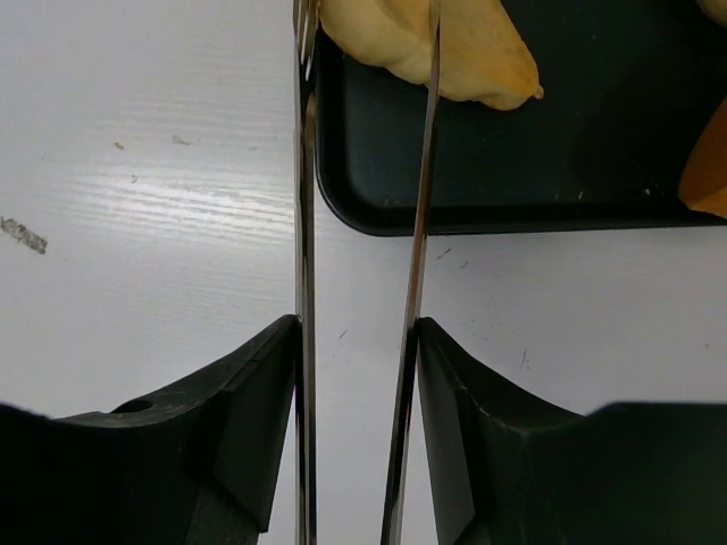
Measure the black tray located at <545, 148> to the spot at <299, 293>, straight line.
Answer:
17.0 centimeters.
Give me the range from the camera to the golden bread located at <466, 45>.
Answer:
21.3 centimeters.
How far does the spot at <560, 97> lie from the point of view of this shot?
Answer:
25.5 centimeters.
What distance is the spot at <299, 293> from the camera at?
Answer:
27.3 centimeters.
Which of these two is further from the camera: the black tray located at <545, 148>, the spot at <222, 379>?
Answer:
The black tray located at <545, 148>.
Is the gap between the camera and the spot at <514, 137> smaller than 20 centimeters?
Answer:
No.
